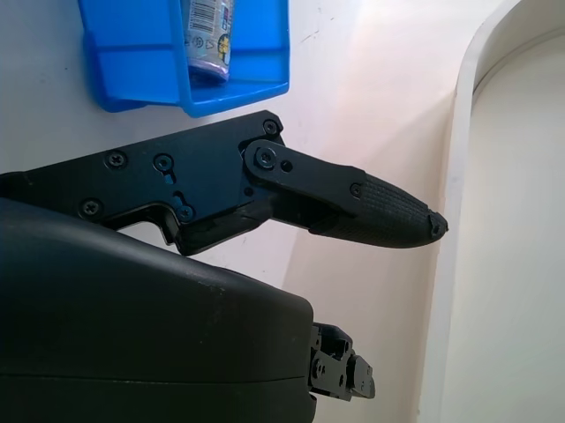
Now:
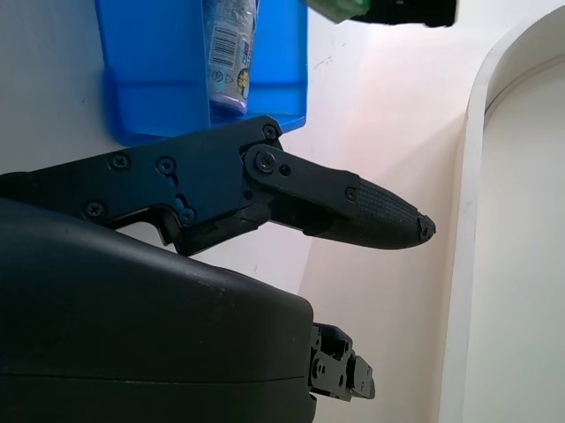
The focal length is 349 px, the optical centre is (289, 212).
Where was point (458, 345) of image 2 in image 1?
[440, 314]
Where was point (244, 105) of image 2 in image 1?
[226, 71]
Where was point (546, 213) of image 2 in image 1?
[531, 190]
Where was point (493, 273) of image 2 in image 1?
[478, 248]
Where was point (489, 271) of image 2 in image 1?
[474, 247]
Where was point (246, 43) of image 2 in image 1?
[226, 8]
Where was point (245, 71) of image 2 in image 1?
[226, 37]
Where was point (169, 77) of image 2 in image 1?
[149, 42]
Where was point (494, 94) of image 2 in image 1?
[484, 71]
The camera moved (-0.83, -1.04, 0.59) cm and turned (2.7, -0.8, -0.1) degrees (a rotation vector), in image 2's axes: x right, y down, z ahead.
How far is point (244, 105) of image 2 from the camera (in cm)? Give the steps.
Same point in image 1: (226, 71)
Lens distortion: small
Corrected for the turn = (226, 71) rotated by (-2.7, 0.8, 0.1) degrees = (232, 90)
Disparity in y = 90 - 105 = -15 px
Pixels from centre = 90 - 212 = -122 px
Depth = (focal length × move down - pixels from centre × move ahead) / disparity = (349 × (-1.04) - (-122) × 0.59) / (-15) = (-362.96 - (-71.98)) / (-15) = -290.98 / (-15) = 19.4 cm
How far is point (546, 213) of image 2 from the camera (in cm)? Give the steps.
Same point in image 1: (531, 190)
Lens distortion: small
Corrected for the turn = (531, 190) rotated by (-2.7, 0.8, 0.1) degrees = (538, 207)
Disparity in x = 538 - 546 = -8 px, too small to triangulate
Estimated depth ≈ 51.1 cm
